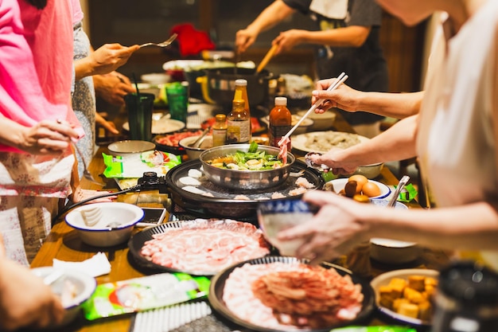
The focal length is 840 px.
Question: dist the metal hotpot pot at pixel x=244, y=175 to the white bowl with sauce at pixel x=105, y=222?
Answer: 321 millimeters

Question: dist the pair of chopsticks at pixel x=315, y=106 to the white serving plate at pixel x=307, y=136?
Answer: 394 millimeters

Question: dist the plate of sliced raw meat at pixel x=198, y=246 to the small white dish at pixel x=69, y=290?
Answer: 295 millimeters

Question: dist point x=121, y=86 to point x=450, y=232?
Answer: 1592 millimeters

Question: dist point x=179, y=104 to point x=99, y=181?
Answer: 625 millimeters

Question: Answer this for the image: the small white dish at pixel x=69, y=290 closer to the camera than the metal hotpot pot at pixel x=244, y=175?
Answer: yes

